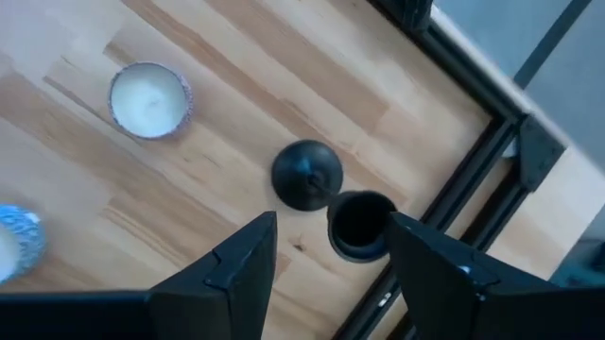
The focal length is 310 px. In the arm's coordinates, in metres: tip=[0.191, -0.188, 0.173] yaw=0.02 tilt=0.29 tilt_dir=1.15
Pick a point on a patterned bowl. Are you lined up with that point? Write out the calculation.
Patterned bowl: at (22, 231)
Spot straight below the gripper: (326, 207)
Gap right in the picture ≈ -0.215 m
Gap up in the picture ≈ -0.042 m
Picture right, in the arm's axes = (cos(yaw), sin(yaw)) = (cos(0.02), sin(0.02)) = (1.000, 0.020)
Picture up, in the arm's axes = (-sin(yaw), cos(yaw)) = (-0.020, 1.000)
Move = gap right * picture right + gap up * picture up = -0.215 * (1.000, 0.020) + (-0.042) * (-0.020, 1.000) = (-0.214, -0.046) m
New position = tip + move = (0.191, -0.188) + (-0.214, -0.046) = (-0.023, -0.234) m
Distance to move = sqrt((-0.214)^2 + (-0.046)^2) = 0.219 m
Lined up (within 0.02 m)? 0.219 >= 0.02, so no
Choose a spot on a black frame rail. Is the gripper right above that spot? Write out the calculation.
Black frame rail: at (513, 126)
Spot straight below the gripper: (326, 207)
Gap right in the picture ≈ 0.228 m
Gap up in the picture ≈ 0.044 m
Picture right, in the arm's axes = (cos(yaw), sin(yaw)) = (cos(0.02), sin(0.02)) = (1.000, 0.020)
Picture up, in the arm's axes = (-sin(yaw), cos(yaw)) = (-0.020, 1.000)
Move = gap right * picture right + gap up * picture up = 0.228 * (1.000, 0.020) + 0.044 * (-0.020, 1.000) = (0.227, 0.049) m
New position = tip + move = (0.191, -0.188) + (0.227, 0.049) = (0.418, -0.139) m
Distance to move = sqrt(0.227^2 + 0.049^2) = 0.232 m
Lined up (within 0.02 m)? 0.232 >= 0.02, so no
